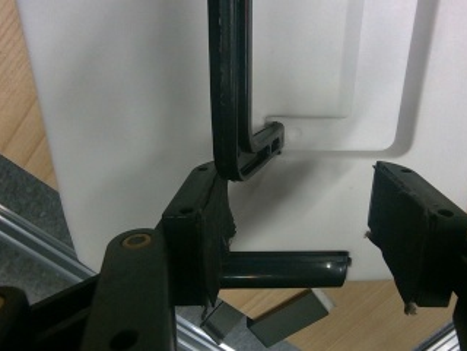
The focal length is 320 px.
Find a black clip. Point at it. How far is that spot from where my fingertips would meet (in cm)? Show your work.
Where the fingertips would meet: at (300, 193), depth ≈ 11.2 cm
Black clip: at (283, 268), depth ≈ 14.4 cm
Ahead = object depth - fingertip depth = 14.4 - 11.2 = 3.2 cm
Right of the fingertips ≈ -0.4 cm
Down from the fingertips ≈ 3.6 cm
Distance = √(ahead² + right² + down²) = √(3.2² + (-0.4)² + 3.6²) = 4.8 cm
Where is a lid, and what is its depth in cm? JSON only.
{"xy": [327, 66], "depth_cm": 12.2}
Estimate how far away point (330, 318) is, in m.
0.189
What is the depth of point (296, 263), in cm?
14.4
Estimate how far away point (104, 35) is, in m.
0.115
